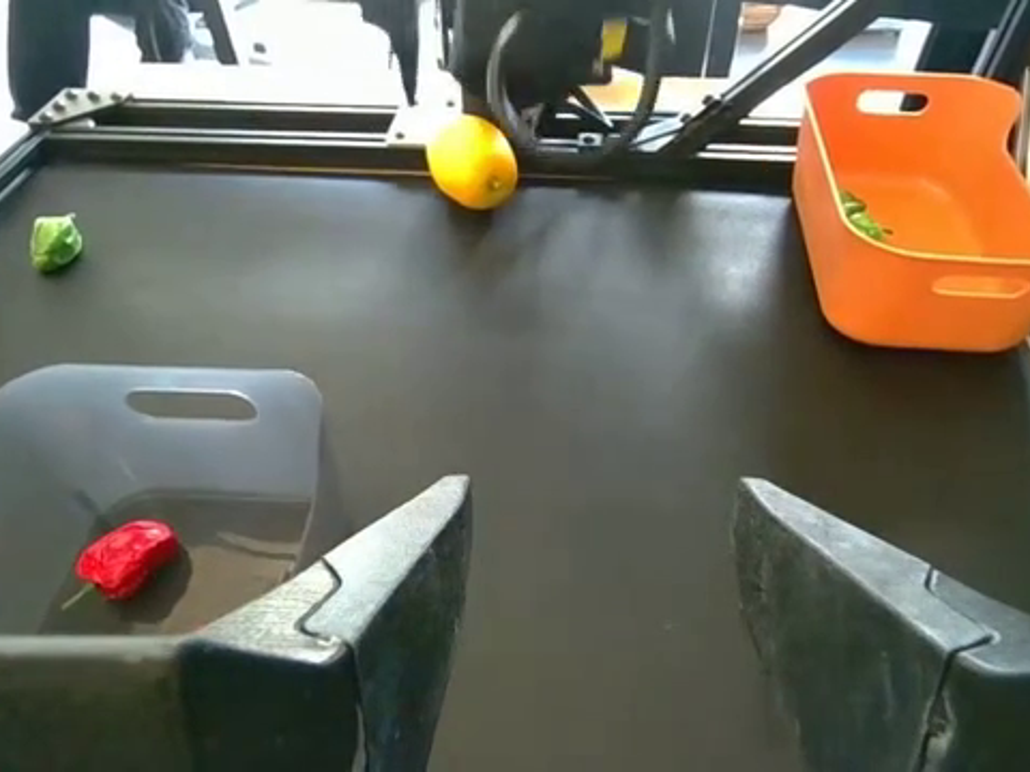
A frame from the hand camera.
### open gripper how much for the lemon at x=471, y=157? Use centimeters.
6.7 centimeters

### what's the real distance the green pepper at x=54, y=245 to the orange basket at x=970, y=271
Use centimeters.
54.8 centimeters

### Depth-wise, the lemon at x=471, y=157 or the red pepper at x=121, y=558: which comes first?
The red pepper

